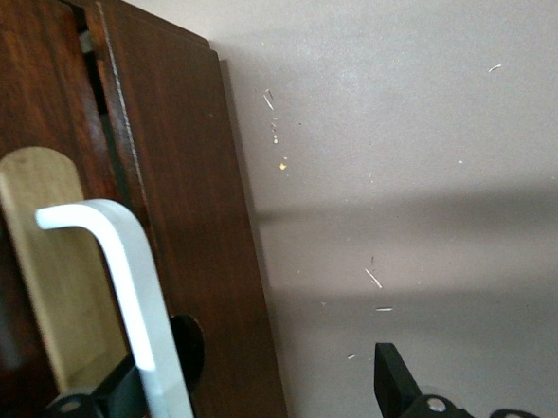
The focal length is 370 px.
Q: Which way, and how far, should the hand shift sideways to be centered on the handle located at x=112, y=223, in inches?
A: Left 1.8 inches
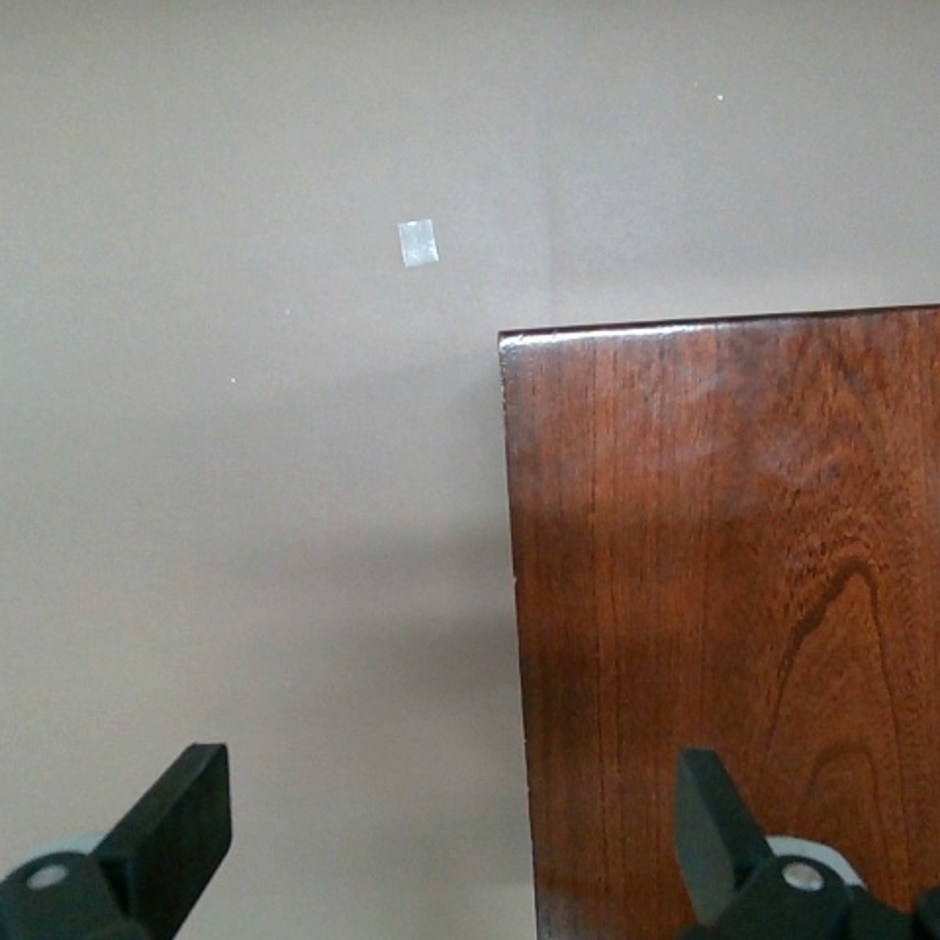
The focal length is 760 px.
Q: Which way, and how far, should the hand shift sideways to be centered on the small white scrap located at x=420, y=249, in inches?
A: Left 1.9 inches
